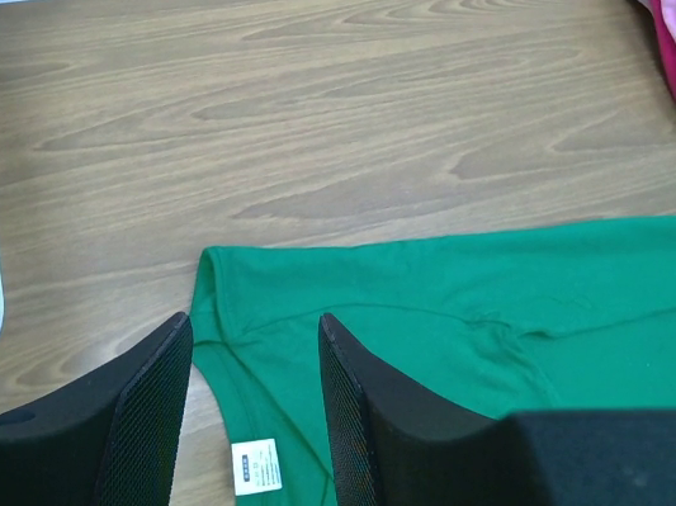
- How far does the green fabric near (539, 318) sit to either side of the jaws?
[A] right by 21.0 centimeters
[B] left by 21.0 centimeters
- [A]
